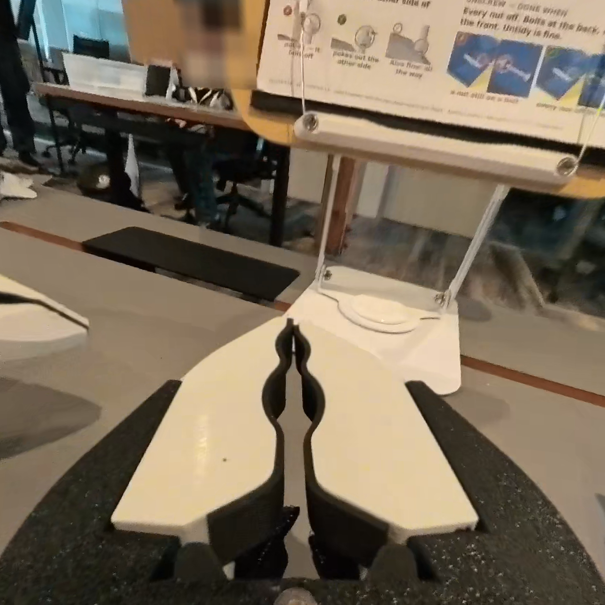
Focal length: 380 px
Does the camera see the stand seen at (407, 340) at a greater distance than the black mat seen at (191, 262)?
No.
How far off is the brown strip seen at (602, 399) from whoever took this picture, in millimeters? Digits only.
329
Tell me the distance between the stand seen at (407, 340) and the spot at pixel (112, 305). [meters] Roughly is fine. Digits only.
0.28
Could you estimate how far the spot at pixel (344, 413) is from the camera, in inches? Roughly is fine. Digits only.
3
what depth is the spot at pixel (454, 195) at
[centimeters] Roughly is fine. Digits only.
351
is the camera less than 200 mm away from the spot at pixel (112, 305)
No.
